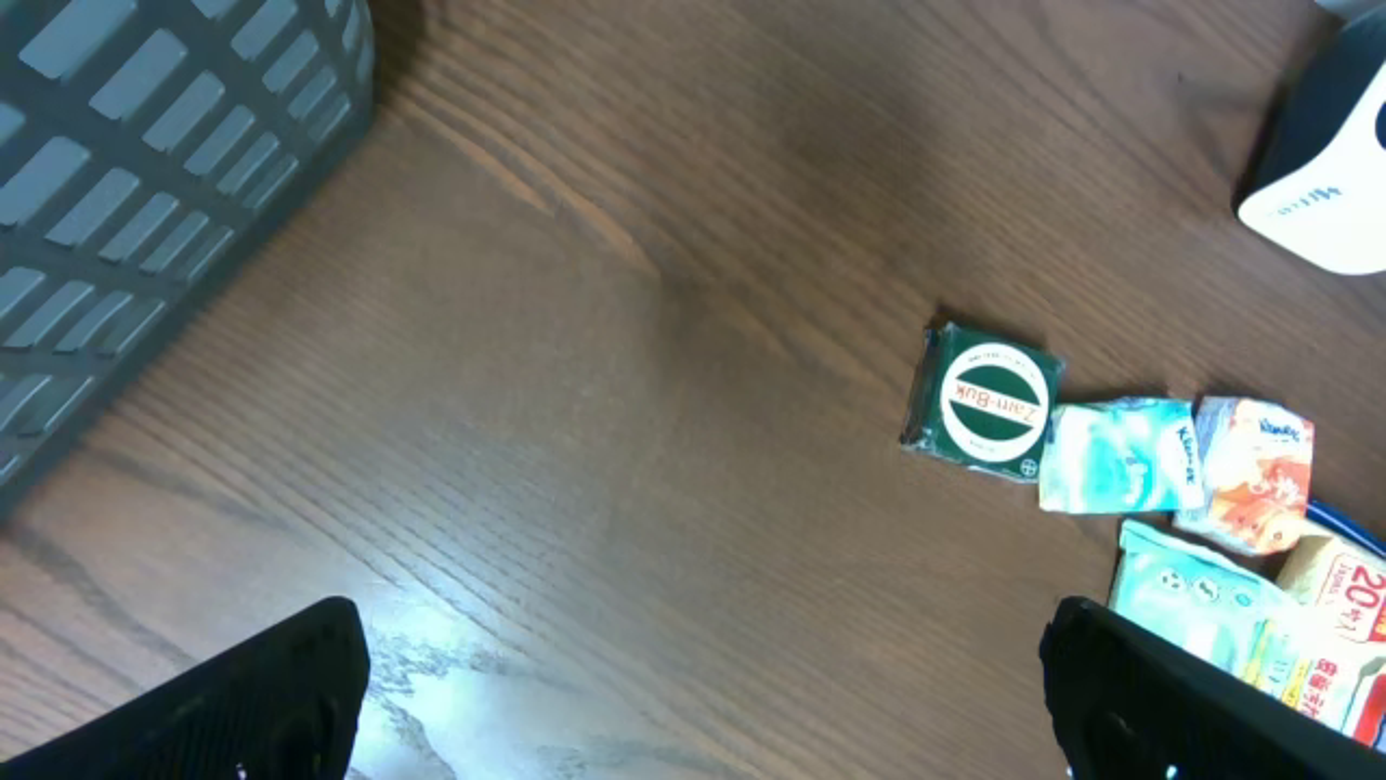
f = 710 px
For the green packet @ (984, 391) to reach the teal packet @ (1185, 594), which vertical direction in the image does it need to move?
A: down B: up
Answer: A: down
In this gripper camera view, is the green packet @ (984, 391) narrow enough to fit between fingers that open to 0.09 m?
A: No B: Yes
Answer: B: Yes
select left or right: which way must the teal packet @ (1185, 594) move to be horizontally centred in the image?
A: left B: right
Answer: A: left
